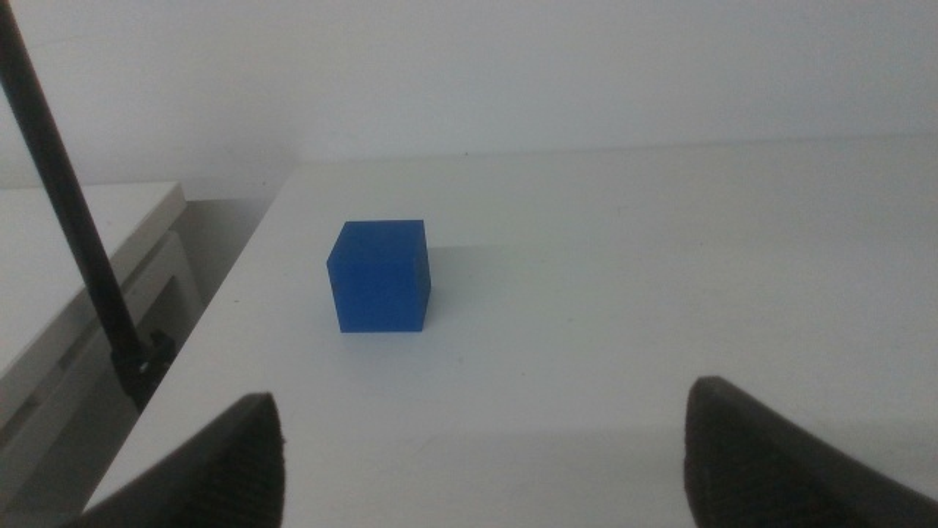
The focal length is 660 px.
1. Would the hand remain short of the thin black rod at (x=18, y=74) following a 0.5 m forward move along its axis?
no
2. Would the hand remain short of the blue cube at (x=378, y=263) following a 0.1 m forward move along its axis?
yes
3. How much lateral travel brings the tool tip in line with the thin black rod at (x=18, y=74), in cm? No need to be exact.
25 cm to the left
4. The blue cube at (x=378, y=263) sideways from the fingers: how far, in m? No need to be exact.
0.05 m to the left
